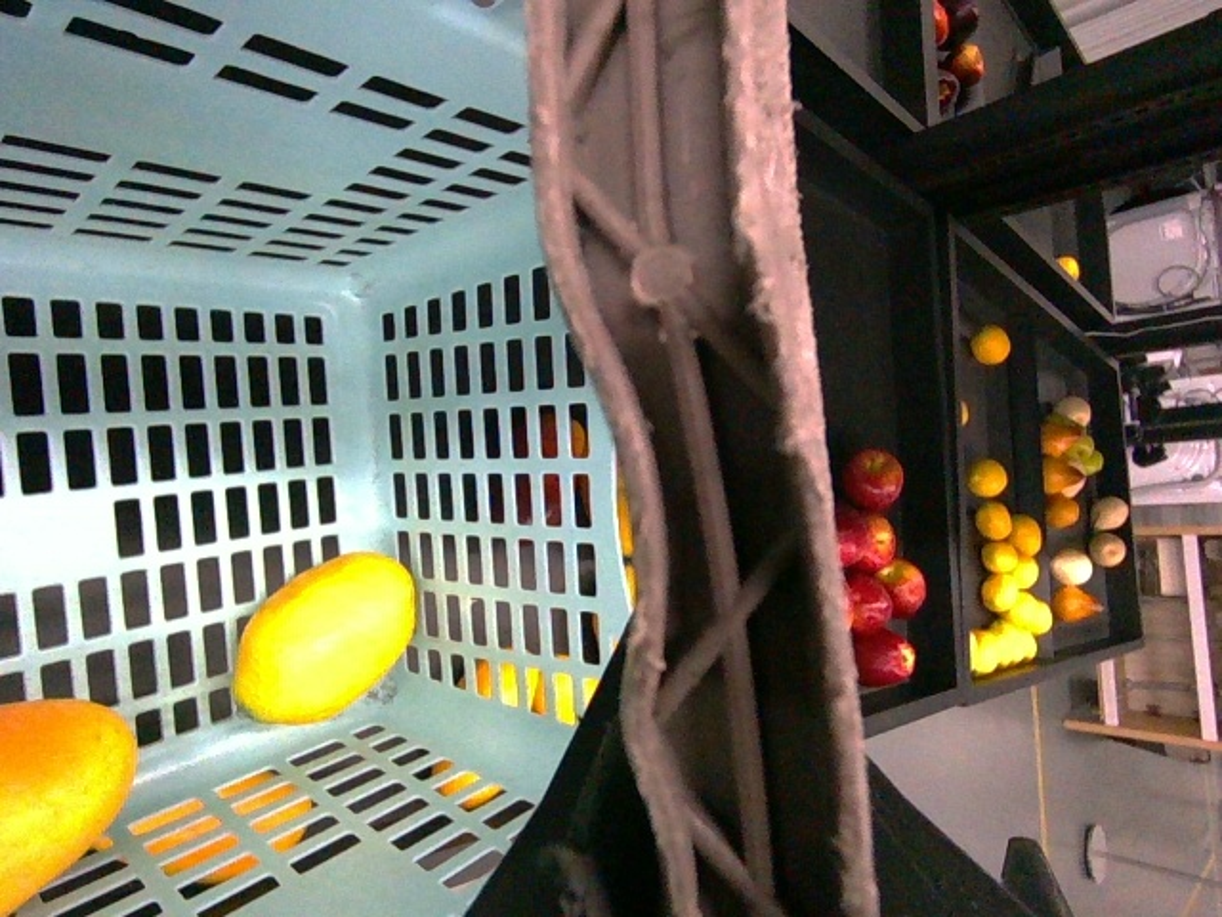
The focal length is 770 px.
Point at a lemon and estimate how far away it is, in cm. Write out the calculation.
Position in the image: (323, 635)
Edges: (284, 587), (365, 693)
Size in the image = sqrt((365 - 284)^2 + (693 - 587)^2) = 133 px
Real size ≈ 5.7 cm
Distance from the camera = focal length * real size / size in the image = 770 * 5.7 / 133 = 33.0 cm
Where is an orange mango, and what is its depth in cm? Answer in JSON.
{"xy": [58, 793], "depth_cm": 22.9}
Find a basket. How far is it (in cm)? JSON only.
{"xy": [170, 230], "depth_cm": 26.6}
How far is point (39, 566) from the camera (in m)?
0.267
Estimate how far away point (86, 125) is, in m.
0.190
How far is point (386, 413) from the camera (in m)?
0.350
